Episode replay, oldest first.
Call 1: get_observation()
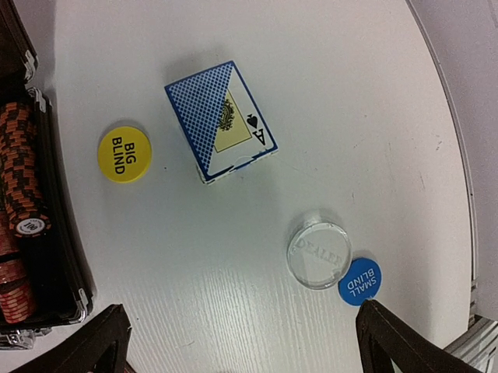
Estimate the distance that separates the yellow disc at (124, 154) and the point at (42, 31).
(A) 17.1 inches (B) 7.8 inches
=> (B) 7.8 inches
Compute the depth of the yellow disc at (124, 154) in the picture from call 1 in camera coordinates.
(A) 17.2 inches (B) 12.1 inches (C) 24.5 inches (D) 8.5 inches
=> (D) 8.5 inches
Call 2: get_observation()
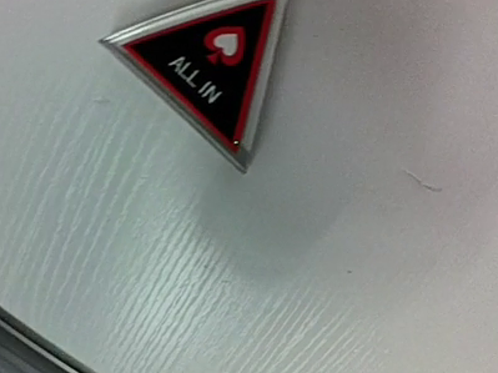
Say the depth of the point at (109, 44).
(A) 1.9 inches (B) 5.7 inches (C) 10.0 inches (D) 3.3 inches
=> (B) 5.7 inches
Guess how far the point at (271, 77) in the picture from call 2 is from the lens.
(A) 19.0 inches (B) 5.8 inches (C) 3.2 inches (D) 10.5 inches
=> (B) 5.8 inches
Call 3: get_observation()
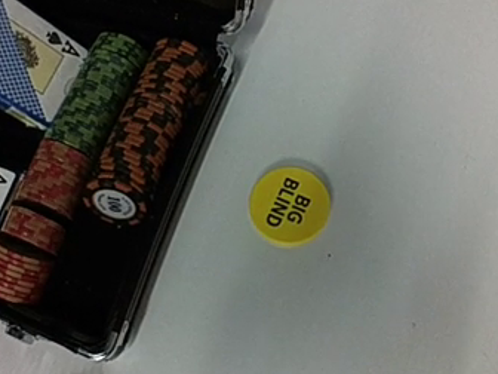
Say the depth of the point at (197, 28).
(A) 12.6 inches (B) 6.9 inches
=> (A) 12.6 inches
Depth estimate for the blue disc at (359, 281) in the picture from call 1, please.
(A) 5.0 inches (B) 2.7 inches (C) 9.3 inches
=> (C) 9.3 inches
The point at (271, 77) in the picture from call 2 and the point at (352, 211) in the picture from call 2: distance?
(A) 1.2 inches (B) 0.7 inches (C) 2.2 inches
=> (C) 2.2 inches
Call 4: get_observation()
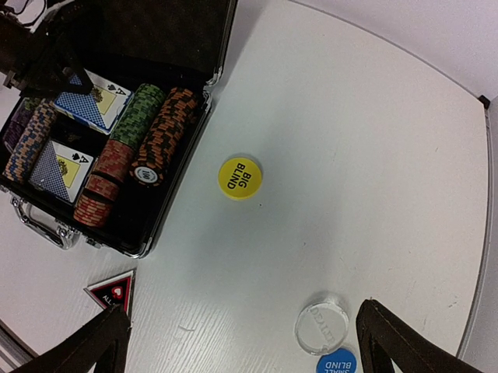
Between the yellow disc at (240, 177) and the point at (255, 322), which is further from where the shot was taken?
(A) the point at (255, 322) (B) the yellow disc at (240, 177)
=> (B) the yellow disc at (240, 177)
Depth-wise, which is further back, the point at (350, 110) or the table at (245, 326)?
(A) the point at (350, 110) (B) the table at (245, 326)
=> (A) the point at (350, 110)
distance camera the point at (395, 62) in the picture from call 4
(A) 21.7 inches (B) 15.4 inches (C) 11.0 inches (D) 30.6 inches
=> (B) 15.4 inches
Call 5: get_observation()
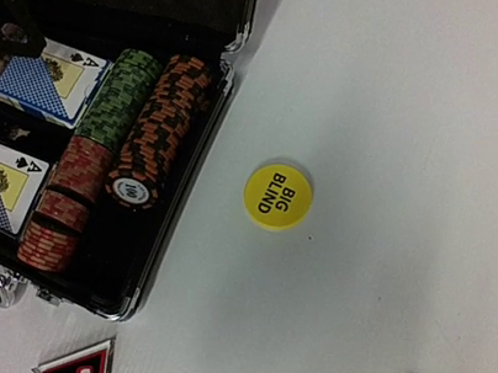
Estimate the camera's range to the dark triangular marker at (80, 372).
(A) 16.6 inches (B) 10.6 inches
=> (B) 10.6 inches
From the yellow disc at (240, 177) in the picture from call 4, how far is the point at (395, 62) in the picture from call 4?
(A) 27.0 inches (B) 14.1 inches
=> (B) 14.1 inches
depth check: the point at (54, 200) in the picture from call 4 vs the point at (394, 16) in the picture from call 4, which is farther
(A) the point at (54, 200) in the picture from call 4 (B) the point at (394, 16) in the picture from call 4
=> (B) the point at (394, 16) in the picture from call 4
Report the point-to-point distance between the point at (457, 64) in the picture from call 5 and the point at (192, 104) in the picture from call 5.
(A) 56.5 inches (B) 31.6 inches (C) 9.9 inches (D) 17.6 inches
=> (C) 9.9 inches
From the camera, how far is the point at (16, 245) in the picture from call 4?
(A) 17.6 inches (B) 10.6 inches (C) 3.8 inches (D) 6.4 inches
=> (B) 10.6 inches
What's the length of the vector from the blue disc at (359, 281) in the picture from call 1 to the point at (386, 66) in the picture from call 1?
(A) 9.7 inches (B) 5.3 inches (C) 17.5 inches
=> (A) 9.7 inches
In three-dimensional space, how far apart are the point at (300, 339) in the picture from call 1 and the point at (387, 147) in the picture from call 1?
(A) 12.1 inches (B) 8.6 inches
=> (B) 8.6 inches
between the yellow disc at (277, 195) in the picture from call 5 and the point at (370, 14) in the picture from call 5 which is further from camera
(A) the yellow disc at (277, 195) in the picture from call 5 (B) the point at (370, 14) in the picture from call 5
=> (B) the point at (370, 14) in the picture from call 5
